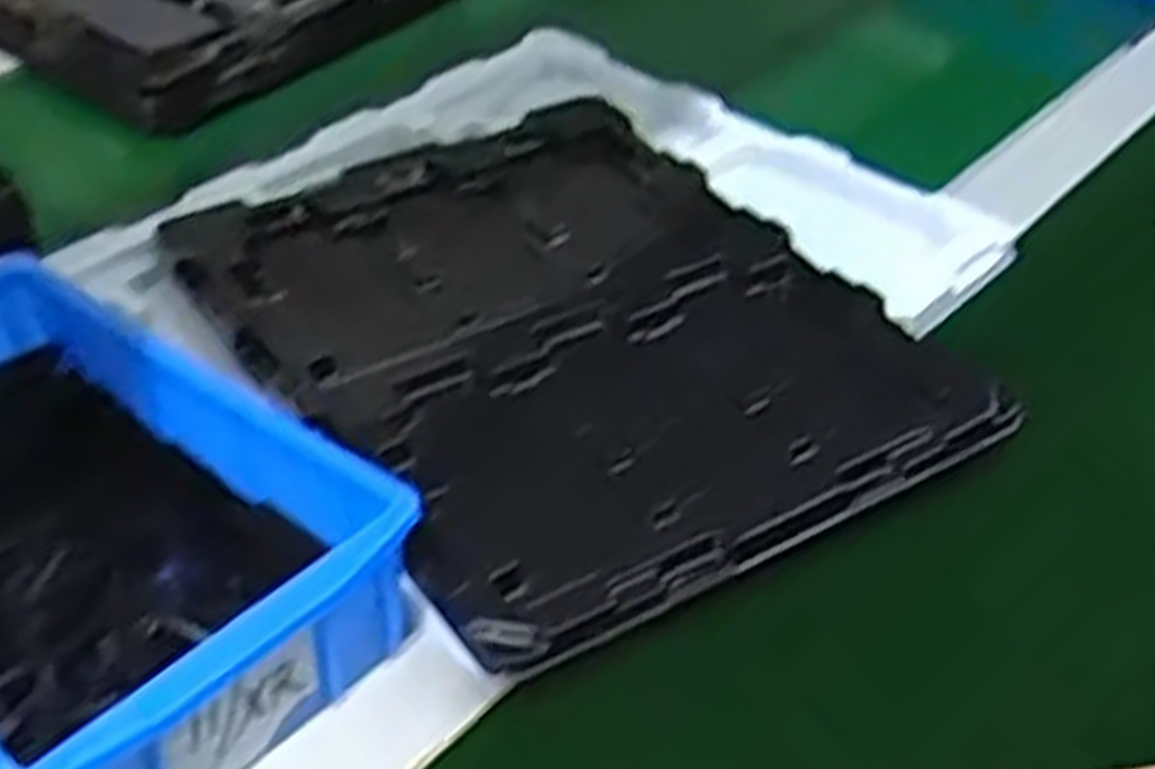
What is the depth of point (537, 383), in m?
0.55
